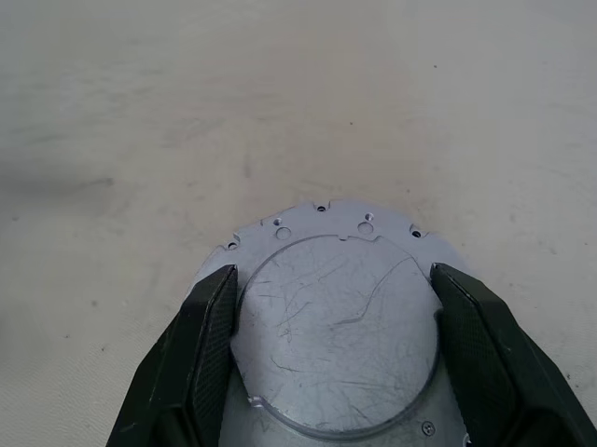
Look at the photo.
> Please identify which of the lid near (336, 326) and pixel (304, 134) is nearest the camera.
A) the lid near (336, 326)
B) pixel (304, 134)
A) the lid near (336, 326)
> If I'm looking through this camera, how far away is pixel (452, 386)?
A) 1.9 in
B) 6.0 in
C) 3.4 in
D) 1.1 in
C) 3.4 in
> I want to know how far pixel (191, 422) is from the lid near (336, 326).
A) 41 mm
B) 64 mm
A) 41 mm
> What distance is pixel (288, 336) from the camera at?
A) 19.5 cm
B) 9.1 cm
B) 9.1 cm
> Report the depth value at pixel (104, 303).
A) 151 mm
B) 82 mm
A) 151 mm
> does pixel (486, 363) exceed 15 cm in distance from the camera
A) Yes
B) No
B) No
